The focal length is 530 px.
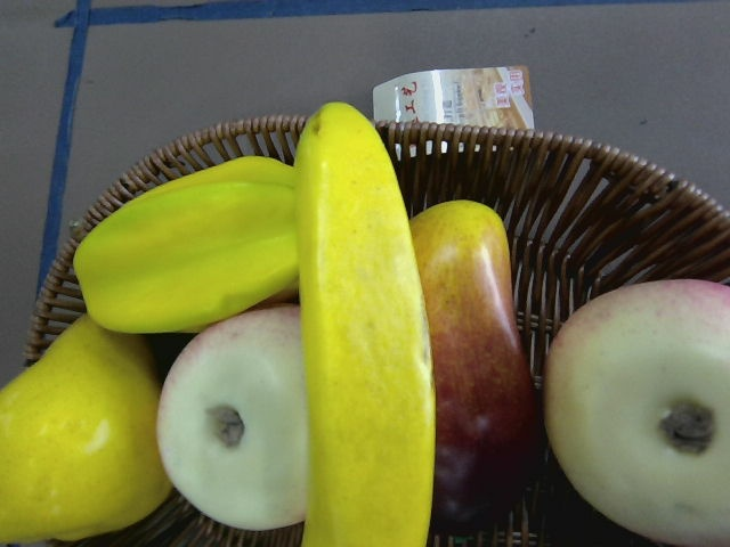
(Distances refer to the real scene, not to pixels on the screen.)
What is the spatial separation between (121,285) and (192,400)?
0.181 feet

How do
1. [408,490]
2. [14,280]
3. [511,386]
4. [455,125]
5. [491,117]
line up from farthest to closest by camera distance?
[14,280] > [491,117] > [455,125] > [511,386] > [408,490]

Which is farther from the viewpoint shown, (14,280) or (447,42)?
(14,280)

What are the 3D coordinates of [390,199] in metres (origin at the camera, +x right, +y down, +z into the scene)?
(0.007, -0.022, 0.158)

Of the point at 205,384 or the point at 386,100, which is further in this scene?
the point at 386,100

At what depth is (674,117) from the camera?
227 mm

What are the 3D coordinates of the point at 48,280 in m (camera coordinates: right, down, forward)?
(-0.141, 0.004, 0.233)

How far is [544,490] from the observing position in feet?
0.66

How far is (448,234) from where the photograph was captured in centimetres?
18.0

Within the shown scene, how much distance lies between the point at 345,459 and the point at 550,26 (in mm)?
211

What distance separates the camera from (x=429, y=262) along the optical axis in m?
0.18

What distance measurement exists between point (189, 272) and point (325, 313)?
0.07 m

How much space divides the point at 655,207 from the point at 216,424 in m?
0.17

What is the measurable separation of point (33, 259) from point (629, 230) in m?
0.29

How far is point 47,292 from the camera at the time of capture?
0.23 metres

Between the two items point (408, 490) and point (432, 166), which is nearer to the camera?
point (408, 490)

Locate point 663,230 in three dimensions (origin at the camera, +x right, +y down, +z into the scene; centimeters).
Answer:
(10.9, -1.5, 19.3)

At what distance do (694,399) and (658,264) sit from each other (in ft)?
0.25

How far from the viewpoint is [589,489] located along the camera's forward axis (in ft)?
0.50

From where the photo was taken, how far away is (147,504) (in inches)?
7.71

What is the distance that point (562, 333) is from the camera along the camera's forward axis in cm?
17.5

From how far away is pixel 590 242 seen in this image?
0.699 ft

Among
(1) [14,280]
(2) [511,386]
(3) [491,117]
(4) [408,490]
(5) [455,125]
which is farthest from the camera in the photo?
(1) [14,280]
